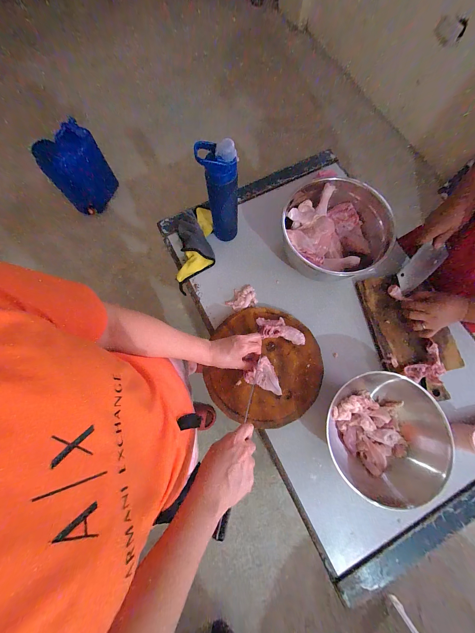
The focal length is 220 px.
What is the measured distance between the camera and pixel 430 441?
38.8 cm

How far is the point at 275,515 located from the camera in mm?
1053

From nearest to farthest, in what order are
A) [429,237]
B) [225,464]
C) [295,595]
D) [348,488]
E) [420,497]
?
[225,464]
[420,497]
[348,488]
[429,237]
[295,595]

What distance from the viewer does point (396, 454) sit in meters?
0.483

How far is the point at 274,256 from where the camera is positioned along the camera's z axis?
2.075 ft

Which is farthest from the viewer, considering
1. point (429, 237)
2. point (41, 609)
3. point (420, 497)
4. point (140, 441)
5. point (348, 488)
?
point (429, 237)

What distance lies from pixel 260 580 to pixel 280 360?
3.758ft

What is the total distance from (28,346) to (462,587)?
5.886 ft

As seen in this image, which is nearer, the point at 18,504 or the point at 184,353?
the point at 18,504

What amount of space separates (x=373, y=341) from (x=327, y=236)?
285 mm

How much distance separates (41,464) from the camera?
0.161 meters

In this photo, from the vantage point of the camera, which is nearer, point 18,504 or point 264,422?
point 18,504

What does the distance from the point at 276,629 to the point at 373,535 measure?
0.976 metres

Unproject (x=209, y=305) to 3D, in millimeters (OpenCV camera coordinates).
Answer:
(-76, -29, 606)

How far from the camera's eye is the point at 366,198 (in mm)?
534

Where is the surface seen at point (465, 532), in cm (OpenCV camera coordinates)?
(105.9, 100.2, 103.5)

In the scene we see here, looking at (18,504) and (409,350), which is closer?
(18,504)

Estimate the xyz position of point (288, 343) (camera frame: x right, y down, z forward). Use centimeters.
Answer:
(12.5, 6.8, 55.3)

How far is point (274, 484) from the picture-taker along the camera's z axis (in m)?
1.078

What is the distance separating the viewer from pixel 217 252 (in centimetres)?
63.8

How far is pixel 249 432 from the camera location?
0.396 m

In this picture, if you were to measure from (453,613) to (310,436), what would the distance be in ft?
4.220

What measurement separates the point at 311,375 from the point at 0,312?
53.0cm
